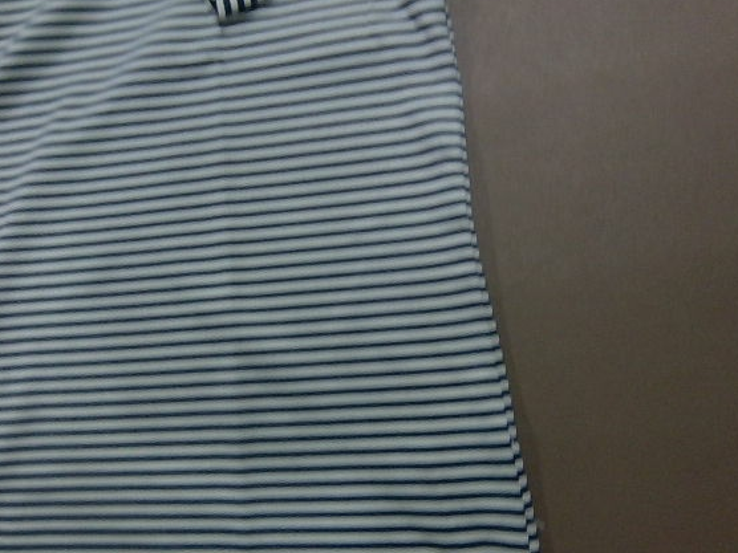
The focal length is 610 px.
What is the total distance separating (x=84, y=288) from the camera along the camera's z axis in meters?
0.302

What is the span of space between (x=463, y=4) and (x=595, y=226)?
115 mm

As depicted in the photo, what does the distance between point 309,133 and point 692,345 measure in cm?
19.0

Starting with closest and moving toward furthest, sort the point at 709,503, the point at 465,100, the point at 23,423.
1. the point at 709,503
2. the point at 465,100
3. the point at 23,423

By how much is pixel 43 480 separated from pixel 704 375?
0.296 meters

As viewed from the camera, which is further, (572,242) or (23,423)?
(23,423)

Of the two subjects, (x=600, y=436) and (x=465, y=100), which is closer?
(x=600, y=436)

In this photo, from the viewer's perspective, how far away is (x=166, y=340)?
294 millimetres

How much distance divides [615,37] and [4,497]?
0.347 metres

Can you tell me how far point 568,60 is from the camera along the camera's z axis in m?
0.263

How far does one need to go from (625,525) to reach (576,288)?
0.310ft

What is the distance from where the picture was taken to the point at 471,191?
0.862 feet

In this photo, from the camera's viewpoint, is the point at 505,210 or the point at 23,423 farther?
the point at 23,423

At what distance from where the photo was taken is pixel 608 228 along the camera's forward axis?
0.825ft

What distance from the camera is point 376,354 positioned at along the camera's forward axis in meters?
0.267

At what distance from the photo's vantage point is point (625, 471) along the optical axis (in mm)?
239

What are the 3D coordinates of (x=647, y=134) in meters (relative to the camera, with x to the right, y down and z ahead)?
(0.115, -0.059, 0.254)

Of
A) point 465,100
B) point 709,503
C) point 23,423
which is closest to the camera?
point 709,503

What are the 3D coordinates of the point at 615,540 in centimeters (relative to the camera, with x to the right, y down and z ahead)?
(9.6, 10.3, 23.6)

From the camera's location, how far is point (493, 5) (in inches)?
10.70

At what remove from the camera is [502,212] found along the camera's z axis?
0.260 m

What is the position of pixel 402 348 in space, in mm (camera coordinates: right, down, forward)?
(15, 31, 264)

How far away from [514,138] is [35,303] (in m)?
0.241
